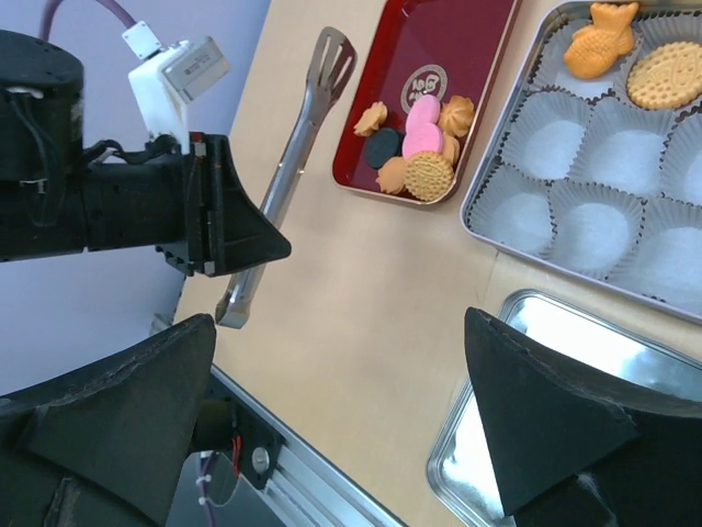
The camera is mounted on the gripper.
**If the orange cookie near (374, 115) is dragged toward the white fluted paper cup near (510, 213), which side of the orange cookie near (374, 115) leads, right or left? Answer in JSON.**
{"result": "right"}

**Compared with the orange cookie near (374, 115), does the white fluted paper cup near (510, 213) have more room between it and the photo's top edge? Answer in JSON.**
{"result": "yes"}

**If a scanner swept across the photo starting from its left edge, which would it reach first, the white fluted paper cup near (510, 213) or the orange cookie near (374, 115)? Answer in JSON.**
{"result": "the orange cookie"}

